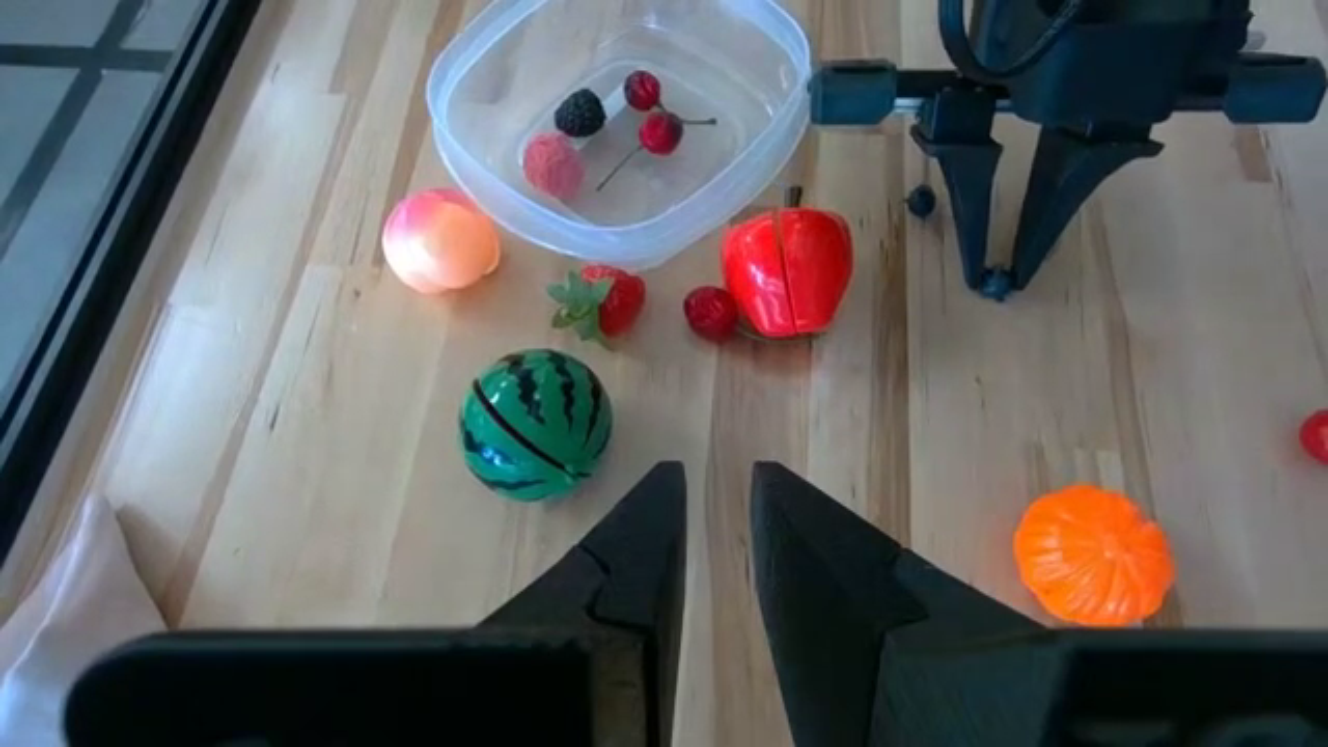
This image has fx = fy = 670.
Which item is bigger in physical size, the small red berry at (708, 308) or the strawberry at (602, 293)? the strawberry
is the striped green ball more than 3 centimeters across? yes
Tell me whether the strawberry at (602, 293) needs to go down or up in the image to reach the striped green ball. down
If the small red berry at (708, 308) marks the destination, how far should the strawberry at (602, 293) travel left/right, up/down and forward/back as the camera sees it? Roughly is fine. right 5 centimeters, down 1 centimeter, forward 0 centimeters
